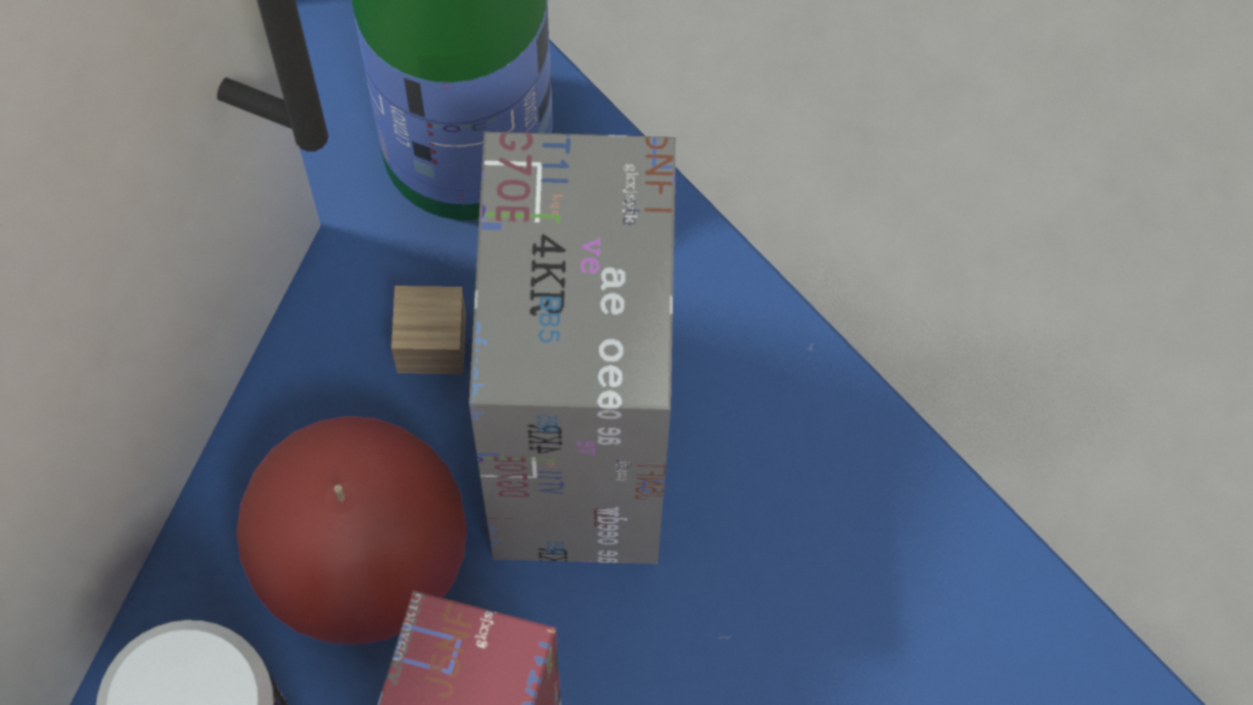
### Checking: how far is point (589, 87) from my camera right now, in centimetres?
90.5 centimeters

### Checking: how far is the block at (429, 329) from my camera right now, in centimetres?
83.9 centimeters

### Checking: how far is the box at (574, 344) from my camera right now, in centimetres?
68.6 centimeters

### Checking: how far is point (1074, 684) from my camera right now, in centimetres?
81.8 centimeters

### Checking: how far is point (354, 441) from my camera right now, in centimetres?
77.7 centimeters

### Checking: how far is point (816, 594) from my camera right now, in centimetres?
82.9 centimeters

